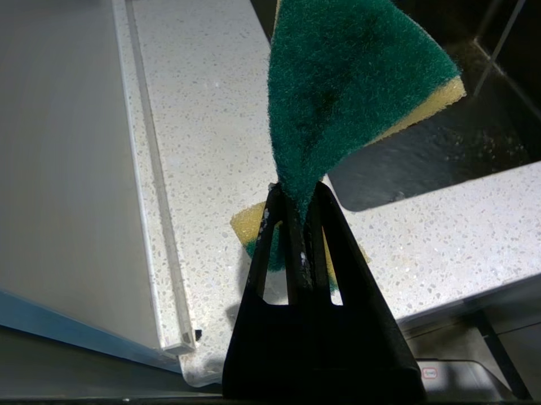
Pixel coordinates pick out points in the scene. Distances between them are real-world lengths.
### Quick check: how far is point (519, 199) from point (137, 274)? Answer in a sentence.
It's about 35.1 centimeters.

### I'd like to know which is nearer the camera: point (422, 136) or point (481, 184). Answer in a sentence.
Point (481, 184) is closer.

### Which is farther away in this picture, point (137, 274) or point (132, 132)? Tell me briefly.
Point (132, 132).

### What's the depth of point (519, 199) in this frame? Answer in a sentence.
The camera is 35.6 centimeters from point (519, 199).

